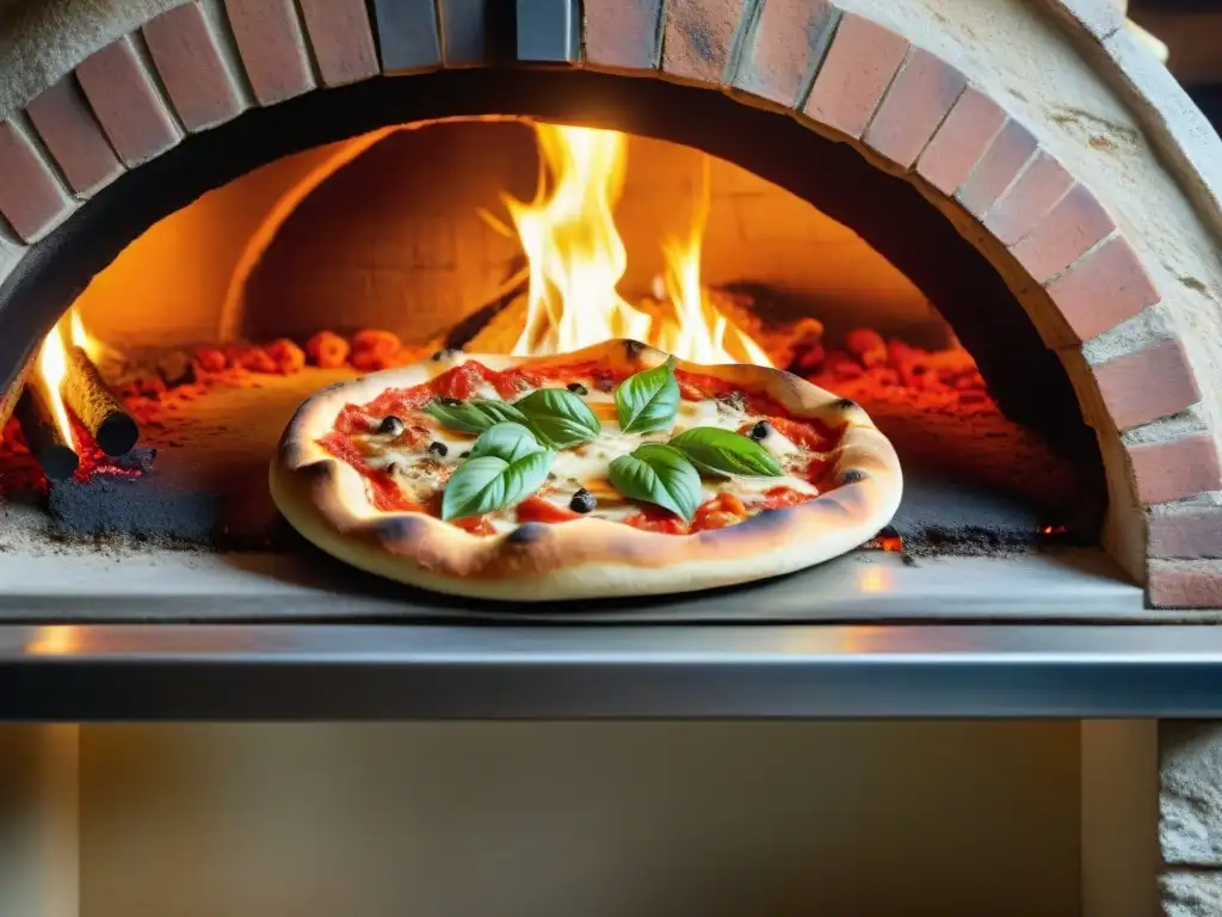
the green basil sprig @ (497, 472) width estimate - 0.036 metres.
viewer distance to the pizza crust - 0.838 metres.
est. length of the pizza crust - 0.285 metres.
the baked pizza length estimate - 0.309 metres.
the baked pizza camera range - 0.936 metres.
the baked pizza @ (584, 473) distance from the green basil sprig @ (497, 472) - 0.061 metres.
